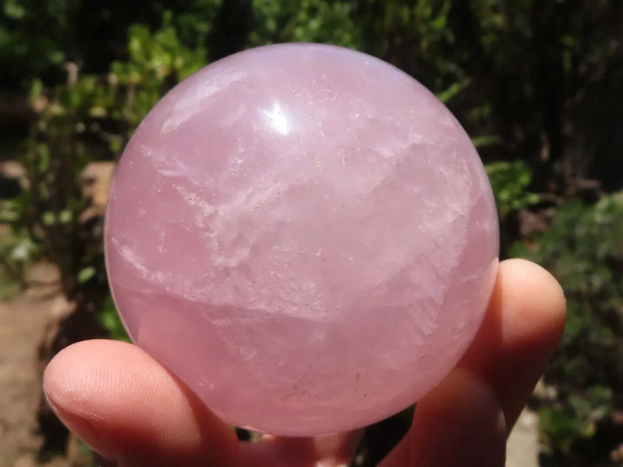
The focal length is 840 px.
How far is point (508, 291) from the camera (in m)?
0.160
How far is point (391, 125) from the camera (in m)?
0.142
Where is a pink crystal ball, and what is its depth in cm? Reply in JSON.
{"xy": [301, 240], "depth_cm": 13.2}
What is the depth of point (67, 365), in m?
0.139
